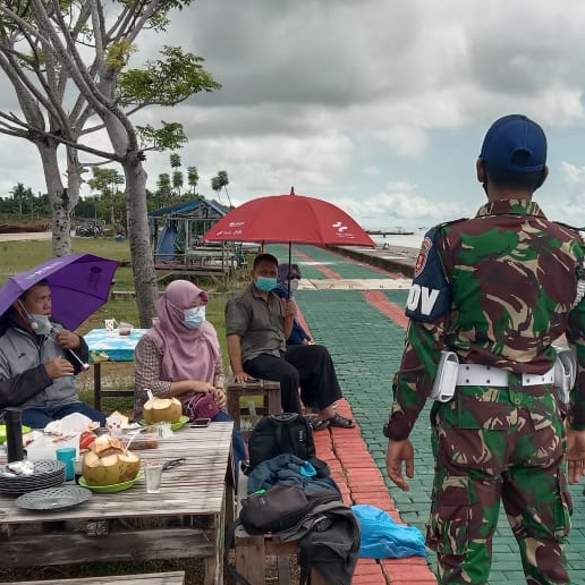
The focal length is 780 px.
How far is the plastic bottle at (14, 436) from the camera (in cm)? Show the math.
Opposite edges: (12, 410), (16, 462)
True size ≈ 22.1 cm
Size in the image = √((16 − 12)² + (462 − 410)²) = 52 px
Depth = focal length × true size / size in the image = 780 × 22.1 / 52 = 331.5 cm
